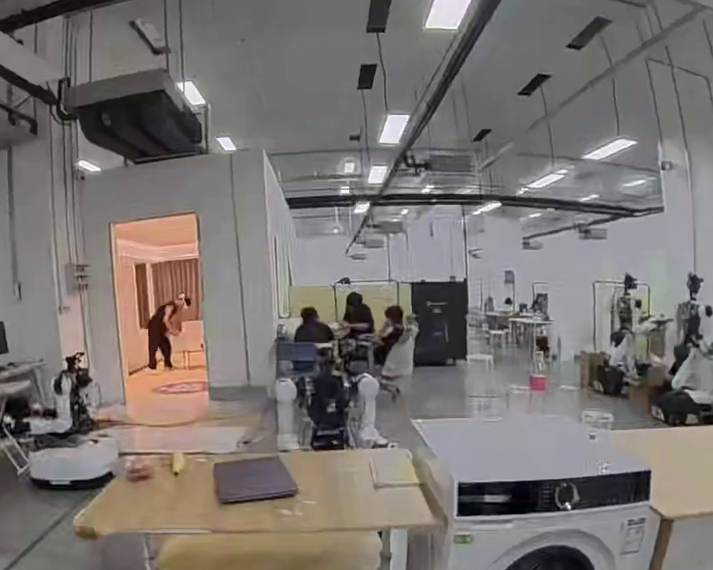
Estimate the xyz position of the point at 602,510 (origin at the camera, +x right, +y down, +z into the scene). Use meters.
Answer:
(0.667, 0.528, 1.140)

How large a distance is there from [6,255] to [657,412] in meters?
7.49

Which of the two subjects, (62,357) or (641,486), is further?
(62,357)

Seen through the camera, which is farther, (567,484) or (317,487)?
(317,487)

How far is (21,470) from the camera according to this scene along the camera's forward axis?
3170mm

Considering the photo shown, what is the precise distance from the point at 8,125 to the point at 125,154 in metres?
1.43

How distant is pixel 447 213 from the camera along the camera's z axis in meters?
8.30

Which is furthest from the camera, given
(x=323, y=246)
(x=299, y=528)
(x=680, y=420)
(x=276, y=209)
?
(x=323, y=246)

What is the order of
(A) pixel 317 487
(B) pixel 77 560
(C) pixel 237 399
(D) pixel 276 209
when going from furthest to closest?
1. (D) pixel 276 209
2. (C) pixel 237 399
3. (B) pixel 77 560
4. (A) pixel 317 487

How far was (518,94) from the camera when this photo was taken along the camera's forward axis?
29.256 ft

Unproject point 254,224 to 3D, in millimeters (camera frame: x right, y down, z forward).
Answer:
(-1211, -753, 6080)

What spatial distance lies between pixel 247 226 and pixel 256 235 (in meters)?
0.15

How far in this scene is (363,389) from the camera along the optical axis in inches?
102.07

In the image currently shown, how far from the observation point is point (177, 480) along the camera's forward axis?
1.39 metres

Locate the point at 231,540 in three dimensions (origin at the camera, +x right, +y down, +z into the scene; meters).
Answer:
(-0.423, 0.893, 1.567)

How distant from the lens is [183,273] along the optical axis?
21.125ft

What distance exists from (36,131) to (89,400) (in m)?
3.67

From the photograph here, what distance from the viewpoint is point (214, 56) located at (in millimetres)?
7274

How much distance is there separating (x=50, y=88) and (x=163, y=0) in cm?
187.5

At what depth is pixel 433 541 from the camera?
1.23 meters

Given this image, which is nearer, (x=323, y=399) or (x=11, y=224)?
(x=323, y=399)

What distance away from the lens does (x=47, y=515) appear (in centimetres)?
251.5

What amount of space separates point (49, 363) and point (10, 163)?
8.308 ft
